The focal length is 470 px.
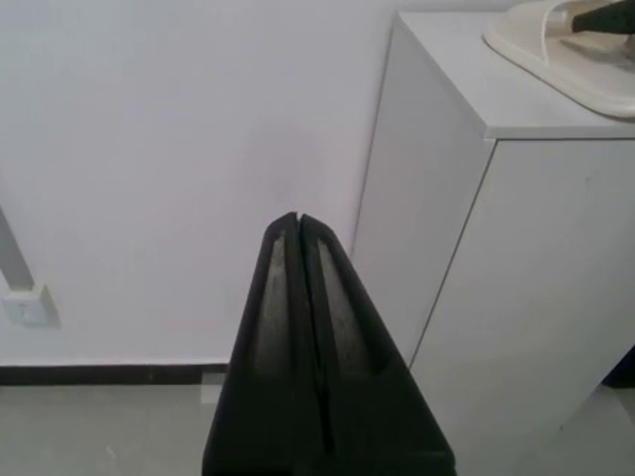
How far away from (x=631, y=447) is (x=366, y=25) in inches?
28.30

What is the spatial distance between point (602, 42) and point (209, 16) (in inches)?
13.31

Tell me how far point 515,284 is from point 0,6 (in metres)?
0.53

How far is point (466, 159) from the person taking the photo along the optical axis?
32.7 centimetres

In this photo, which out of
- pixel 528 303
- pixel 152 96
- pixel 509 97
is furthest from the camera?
pixel 152 96

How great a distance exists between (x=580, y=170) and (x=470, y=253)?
87mm

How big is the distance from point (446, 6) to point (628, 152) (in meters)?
0.26

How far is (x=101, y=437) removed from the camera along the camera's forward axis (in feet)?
2.48

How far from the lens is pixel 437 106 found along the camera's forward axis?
0.38m

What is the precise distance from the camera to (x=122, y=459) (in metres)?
0.74

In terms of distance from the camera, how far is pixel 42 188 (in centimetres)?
55.1

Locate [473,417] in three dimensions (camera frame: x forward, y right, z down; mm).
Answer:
(551, 175, 204)

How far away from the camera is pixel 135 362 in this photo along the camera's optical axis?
0.79 m

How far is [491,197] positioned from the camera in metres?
0.33

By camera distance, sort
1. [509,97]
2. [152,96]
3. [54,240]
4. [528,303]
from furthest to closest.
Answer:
1. [54,240]
2. [152,96]
3. [528,303]
4. [509,97]

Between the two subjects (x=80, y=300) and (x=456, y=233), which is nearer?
(x=456, y=233)

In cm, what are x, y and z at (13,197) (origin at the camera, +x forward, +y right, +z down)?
(55.3, -38.6, -5.2)

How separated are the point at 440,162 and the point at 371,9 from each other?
21.2 centimetres

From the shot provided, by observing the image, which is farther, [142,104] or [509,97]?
[142,104]

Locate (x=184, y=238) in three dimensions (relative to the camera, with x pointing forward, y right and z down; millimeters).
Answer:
(629, -185, 0)

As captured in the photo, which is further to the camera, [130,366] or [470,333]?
[130,366]

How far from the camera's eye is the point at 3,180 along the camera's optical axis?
21.07 inches

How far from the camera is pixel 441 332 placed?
41.9cm
